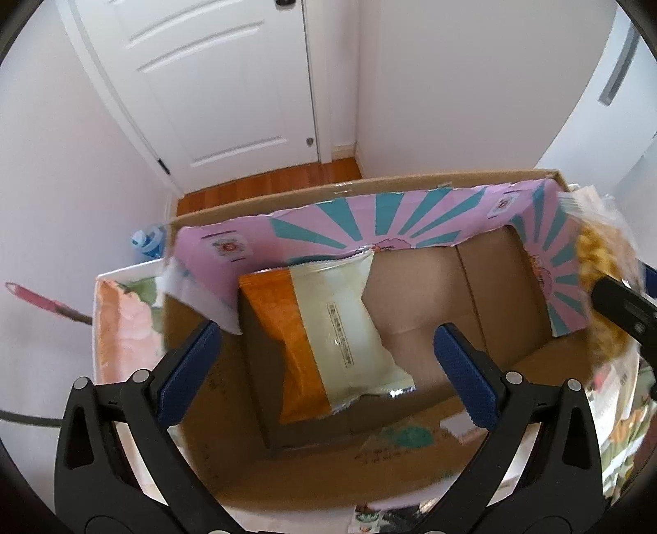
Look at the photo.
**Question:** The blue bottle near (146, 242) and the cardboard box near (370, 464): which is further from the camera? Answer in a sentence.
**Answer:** Comparing the cardboard box near (370, 464) and the blue bottle near (146, 242), the more distant object is the blue bottle.

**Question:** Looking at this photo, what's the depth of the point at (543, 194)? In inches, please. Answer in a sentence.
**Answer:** The point at (543, 194) sits 6.7 in from the camera.

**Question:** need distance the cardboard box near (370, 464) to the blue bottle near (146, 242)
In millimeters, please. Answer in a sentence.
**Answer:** As the crow flies, the cardboard box near (370, 464) to the blue bottle near (146, 242) is 730 mm.

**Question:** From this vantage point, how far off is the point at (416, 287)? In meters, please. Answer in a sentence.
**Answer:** The estimated depth of the point at (416, 287) from the camera is 0.214 m.

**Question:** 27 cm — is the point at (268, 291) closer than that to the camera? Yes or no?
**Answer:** yes

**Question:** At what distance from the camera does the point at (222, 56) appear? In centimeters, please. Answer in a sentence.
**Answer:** Measured from the camera, the point at (222, 56) is 62.2 cm away.

